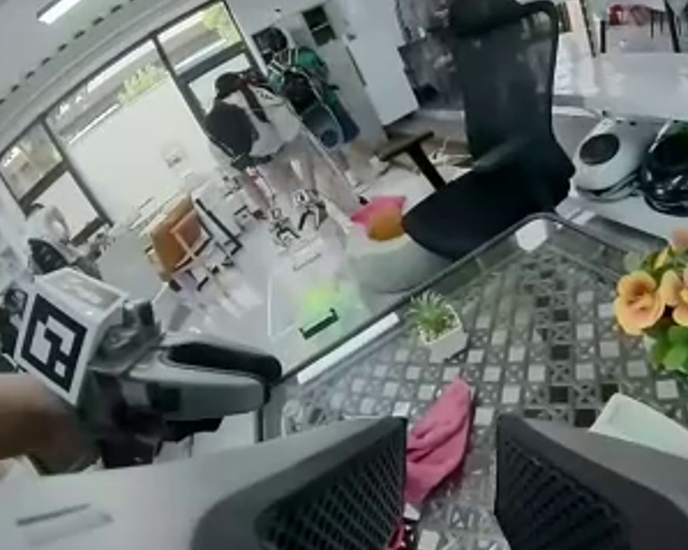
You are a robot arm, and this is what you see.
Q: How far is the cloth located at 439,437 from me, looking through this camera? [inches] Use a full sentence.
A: The cloth located at 439,437 is at a depth of 14.1 inches.
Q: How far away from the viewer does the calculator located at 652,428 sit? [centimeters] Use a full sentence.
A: Relative to the camera, the calculator located at 652,428 sits at a depth of 20.4 centimeters.
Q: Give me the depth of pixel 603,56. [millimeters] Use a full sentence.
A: The estimated depth of pixel 603,56 from the camera is 1125 millimeters.
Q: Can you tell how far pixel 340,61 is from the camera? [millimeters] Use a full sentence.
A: The z-distance from the camera to pixel 340,61 is 3536 millimeters.
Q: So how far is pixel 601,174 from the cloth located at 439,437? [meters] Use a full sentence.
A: Going straight from pixel 601,174 to the cloth located at 439,437 covers 1.253 meters.
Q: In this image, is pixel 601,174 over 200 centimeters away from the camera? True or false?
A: False
